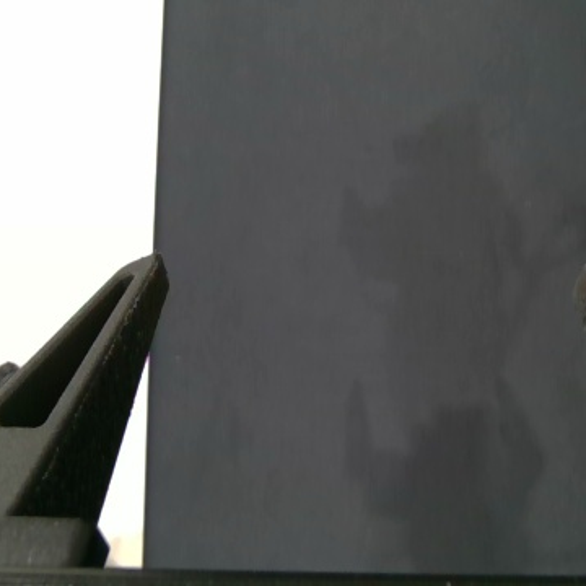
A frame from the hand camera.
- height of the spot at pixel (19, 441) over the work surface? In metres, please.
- Its height is 0.332 m.
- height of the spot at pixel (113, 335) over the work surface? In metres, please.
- It's 0.314 m up.
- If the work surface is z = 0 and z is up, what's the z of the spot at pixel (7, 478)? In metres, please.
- It's 0.335 m up.
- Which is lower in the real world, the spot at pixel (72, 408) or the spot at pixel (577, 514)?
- The spot at pixel (577, 514) is lower.
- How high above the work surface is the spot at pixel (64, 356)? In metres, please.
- It's 0.318 m up.
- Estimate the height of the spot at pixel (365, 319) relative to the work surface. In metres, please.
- It's 0.000 m up.
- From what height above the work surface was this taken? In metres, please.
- The camera is at 0.395 m.
